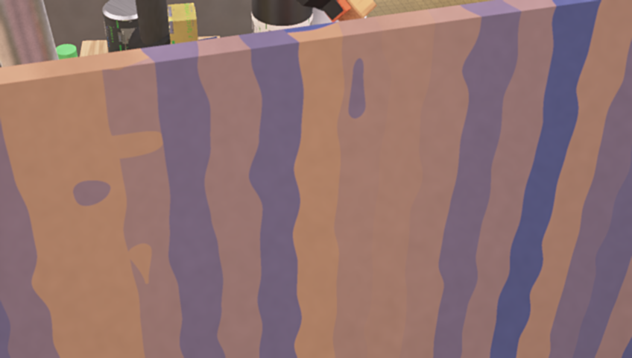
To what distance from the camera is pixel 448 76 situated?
68.2 cm

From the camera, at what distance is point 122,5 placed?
1427 millimetres

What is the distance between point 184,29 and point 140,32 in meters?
0.127

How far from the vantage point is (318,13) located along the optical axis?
52.76 inches

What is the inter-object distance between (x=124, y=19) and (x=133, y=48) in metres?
0.094

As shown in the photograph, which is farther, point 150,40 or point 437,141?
point 150,40

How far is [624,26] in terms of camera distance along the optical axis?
0.703 metres

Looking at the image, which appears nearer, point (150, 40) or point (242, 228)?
point (242, 228)

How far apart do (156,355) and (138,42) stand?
65.9 centimetres

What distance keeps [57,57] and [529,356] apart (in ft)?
1.811

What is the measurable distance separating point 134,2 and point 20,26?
24.50 inches

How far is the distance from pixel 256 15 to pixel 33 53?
19.90 inches

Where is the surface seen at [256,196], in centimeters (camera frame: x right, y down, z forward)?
(-4.5, 1.3, 69.7)

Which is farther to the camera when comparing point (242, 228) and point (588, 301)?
point (588, 301)

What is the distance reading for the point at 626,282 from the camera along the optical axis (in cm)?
90.8

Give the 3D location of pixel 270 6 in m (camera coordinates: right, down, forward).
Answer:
(-0.062, -0.239, 1.281)

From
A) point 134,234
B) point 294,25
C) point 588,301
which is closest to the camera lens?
point 134,234

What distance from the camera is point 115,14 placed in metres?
1.405

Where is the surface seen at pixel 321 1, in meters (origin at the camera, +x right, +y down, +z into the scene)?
(0.006, -0.177, 0.923)

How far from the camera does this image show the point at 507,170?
0.761 meters

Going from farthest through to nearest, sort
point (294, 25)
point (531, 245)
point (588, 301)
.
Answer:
1. point (294, 25)
2. point (588, 301)
3. point (531, 245)

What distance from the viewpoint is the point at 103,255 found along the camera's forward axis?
68.8 cm

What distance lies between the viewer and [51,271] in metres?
0.682
